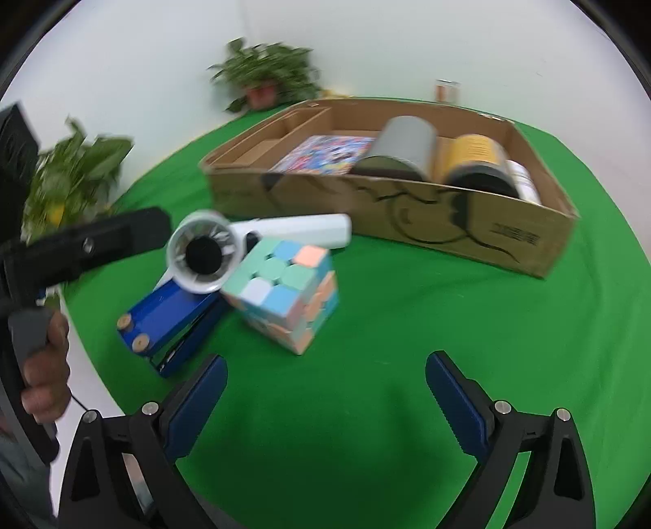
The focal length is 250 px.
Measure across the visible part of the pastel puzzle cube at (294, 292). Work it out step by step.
Actual size ≈ 8.2 cm
Endpoints: (245, 256), (328, 316)
Apparent size = √((328 − 245)² + (316 − 256)²) = 102 px
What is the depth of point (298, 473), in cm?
13.7
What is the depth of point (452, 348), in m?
0.178
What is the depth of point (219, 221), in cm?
18.3
